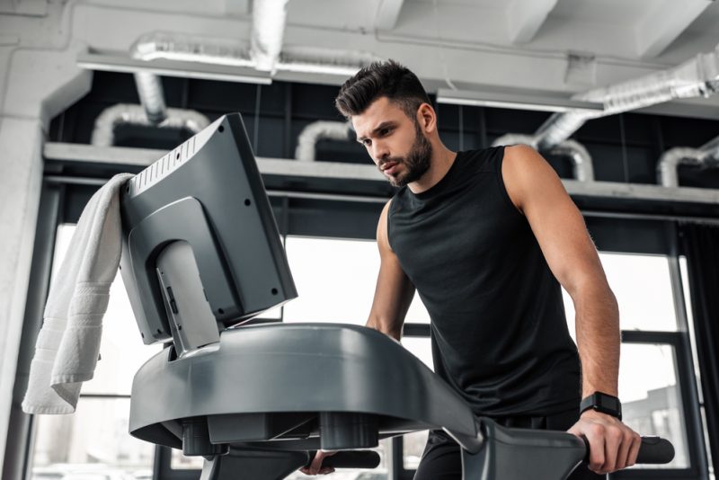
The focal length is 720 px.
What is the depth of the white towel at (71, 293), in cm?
96.9
